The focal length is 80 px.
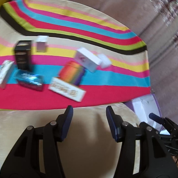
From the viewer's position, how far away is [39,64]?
21.3cm

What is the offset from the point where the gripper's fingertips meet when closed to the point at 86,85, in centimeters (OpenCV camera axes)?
(-0.7, -4.0, 11.0)

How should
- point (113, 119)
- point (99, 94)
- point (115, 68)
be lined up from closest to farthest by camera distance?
point (113, 119) < point (99, 94) < point (115, 68)

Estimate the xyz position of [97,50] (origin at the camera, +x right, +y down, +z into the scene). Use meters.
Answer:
(0.042, -0.186, 0.375)

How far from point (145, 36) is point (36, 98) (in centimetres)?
82.8

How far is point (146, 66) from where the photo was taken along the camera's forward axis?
42.8cm

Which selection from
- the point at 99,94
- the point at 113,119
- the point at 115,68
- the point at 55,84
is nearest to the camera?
the point at 113,119

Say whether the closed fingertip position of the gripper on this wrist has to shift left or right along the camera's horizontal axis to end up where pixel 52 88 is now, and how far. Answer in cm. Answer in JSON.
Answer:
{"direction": "left", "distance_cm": 8.2}

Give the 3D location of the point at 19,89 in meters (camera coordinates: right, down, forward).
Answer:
(-0.163, 0.003, 0.149)

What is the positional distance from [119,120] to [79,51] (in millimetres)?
225

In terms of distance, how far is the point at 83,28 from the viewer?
1.327 ft

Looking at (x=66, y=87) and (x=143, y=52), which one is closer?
(x=66, y=87)

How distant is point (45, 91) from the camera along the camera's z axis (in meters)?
0.183

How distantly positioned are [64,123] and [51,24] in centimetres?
47.3

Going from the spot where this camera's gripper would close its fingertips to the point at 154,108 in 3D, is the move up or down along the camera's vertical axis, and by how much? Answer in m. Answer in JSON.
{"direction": "down", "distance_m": 0.099}

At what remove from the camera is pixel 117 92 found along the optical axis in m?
0.290

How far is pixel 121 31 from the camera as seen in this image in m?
0.512

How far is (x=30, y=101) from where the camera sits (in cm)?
15.6

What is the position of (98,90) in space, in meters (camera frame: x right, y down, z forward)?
(0.029, 0.004, 0.254)

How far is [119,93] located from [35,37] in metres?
0.405

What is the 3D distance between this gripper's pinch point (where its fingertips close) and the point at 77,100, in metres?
0.066

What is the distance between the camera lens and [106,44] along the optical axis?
1.421ft

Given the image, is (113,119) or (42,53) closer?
(113,119)

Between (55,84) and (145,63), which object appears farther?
(145,63)

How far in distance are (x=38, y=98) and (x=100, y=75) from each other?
0.204 metres

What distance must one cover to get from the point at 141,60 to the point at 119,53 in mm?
152

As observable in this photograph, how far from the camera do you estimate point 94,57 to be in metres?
0.250
